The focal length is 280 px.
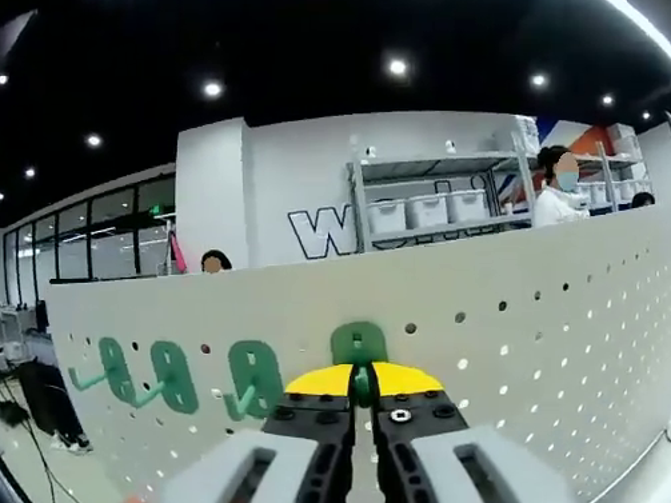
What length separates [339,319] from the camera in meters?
0.127

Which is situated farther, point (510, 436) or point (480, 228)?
point (480, 228)

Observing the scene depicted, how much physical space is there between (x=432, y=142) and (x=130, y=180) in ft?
12.928

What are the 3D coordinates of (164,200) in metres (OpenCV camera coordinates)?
(-2.173, -0.594, 3.058)

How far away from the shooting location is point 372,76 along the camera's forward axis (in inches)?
95.99

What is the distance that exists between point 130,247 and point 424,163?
364.1 centimetres

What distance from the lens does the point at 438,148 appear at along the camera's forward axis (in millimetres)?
2652

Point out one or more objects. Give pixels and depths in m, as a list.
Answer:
- white pegboard mounting plate [550, 332]: 0.126 m

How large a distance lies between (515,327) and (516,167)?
3.064 m

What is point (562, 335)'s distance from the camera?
0.412 ft

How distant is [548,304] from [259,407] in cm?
16.9

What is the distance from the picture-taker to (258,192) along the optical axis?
2.610 metres

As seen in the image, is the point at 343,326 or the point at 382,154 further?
the point at 382,154

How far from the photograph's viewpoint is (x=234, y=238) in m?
2.314

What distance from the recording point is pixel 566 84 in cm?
219.6

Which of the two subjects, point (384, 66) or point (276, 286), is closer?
point (276, 286)

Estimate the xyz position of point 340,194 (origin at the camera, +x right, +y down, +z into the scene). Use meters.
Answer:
(0.048, -0.538, 2.617)

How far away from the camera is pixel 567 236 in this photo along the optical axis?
127 mm
